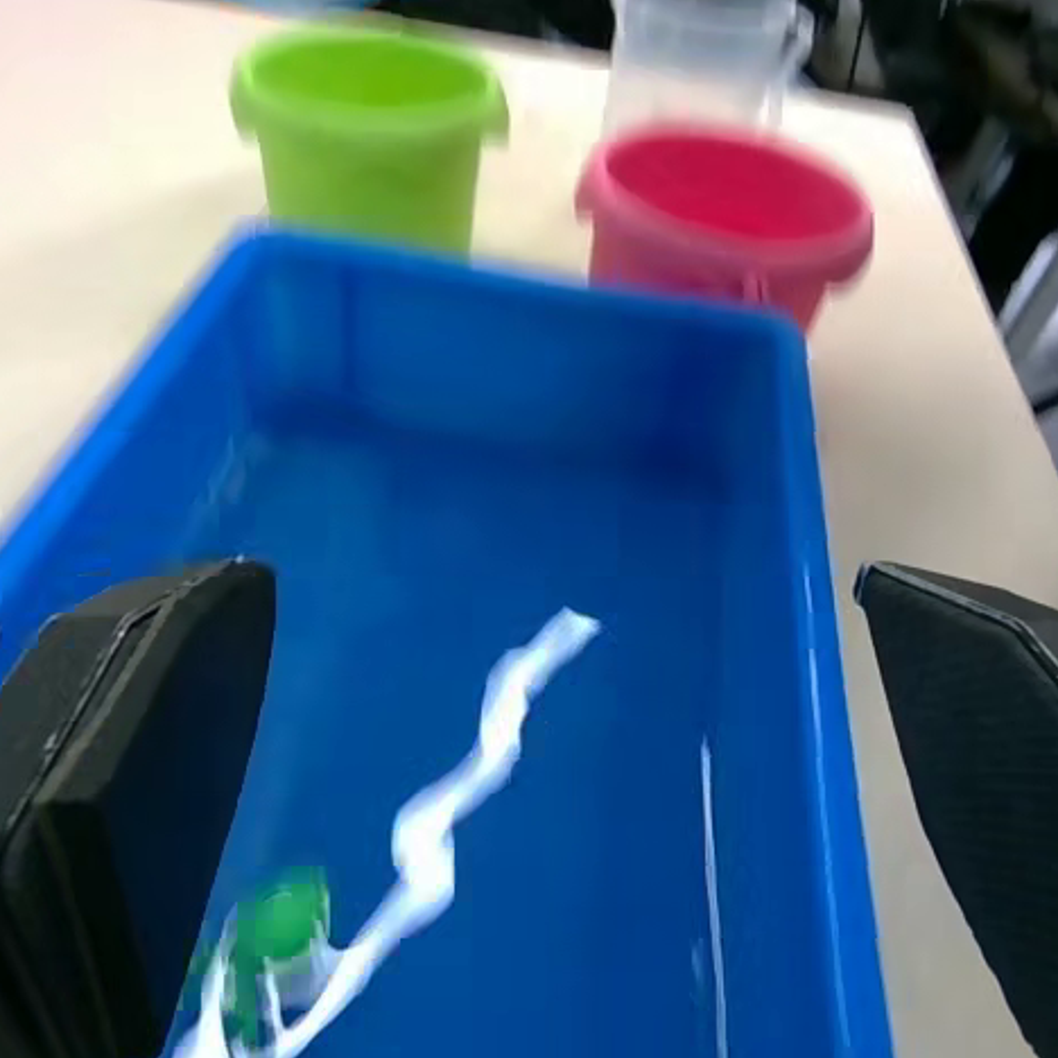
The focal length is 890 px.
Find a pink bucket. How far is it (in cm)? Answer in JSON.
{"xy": [697, 240], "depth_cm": 32.3}
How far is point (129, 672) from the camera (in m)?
0.07
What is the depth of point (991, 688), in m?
0.07
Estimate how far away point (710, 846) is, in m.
0.23
